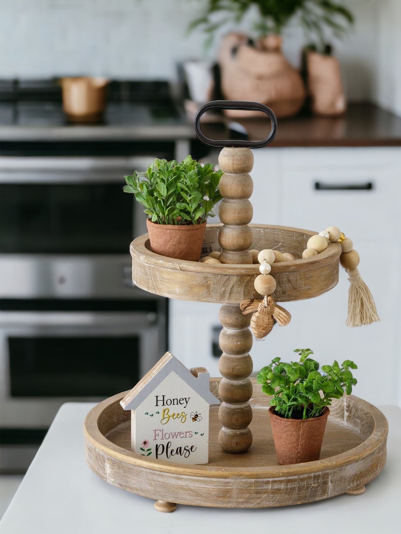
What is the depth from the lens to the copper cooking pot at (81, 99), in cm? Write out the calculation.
Opposite edges: (60, 81), (108, 81)
Real size parallel to the image plane ≈ 15.4 cm
Apparent size = 108 - 60 = 48 px
Focal length ≈ 720 px
Depth = focal length * real size / apparent size = 720 * 15.4 / 48 = 231.0 cm
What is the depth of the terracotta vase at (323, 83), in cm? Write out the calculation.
Opposite edges: (317, 52), (329, 115)
Real size parallel to the image plane ≈ 23.1 cm
Apparent size = sqrt((329 - 317)^2 + (115 - 52)^2) = 64 px
Depth = focal length * real size / apparent size = 720 * 23.1 / 64 = 259.9 cm
